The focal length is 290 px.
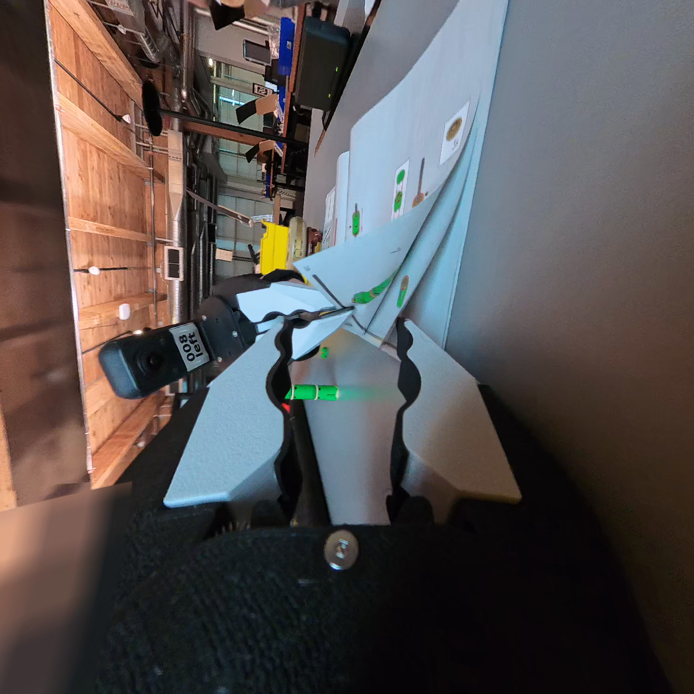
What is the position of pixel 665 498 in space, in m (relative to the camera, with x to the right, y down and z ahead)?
(0.066, 0.031, 0.060)

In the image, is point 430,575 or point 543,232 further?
point 543,232

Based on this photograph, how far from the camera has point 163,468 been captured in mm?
68

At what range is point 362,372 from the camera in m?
0.250

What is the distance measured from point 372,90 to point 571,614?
359mm

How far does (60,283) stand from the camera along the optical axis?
8.412 ft

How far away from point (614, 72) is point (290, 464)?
0.425 feet

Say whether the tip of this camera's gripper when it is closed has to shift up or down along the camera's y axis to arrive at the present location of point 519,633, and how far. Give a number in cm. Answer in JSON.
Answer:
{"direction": "down", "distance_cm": 5.4}

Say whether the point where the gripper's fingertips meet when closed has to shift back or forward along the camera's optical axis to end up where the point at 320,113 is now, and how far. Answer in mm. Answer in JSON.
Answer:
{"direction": "forward", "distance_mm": 457}

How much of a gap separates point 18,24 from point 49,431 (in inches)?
126.82

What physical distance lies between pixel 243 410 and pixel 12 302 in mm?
3647

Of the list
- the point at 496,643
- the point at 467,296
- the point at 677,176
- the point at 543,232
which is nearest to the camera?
the point at 496,643

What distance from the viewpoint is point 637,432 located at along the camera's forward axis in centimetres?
6.5

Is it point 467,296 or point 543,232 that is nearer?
point 543,232

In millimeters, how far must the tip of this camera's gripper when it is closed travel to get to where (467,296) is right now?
61

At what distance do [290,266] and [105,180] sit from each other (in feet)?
20.688

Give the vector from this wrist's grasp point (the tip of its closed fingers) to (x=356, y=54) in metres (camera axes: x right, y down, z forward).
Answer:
(0.013, -0.343, 0.201)

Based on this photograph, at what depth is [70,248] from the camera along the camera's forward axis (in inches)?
102.75

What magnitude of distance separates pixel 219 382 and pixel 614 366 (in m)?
0.109

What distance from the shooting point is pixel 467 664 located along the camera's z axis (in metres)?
0.039

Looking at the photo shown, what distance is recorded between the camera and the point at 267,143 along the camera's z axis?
419.7 centimetres

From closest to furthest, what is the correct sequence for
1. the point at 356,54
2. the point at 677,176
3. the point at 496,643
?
the point at 496,643 < the point at 677,176 < the point at 356,54

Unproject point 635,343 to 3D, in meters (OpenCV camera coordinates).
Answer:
(0.066, -0.001, 0.067)

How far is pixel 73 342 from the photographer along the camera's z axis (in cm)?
284.5

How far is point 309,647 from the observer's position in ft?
0.132

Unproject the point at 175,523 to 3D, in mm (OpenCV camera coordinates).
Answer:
(-34, 35, 58)

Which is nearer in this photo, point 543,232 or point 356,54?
point 543,232
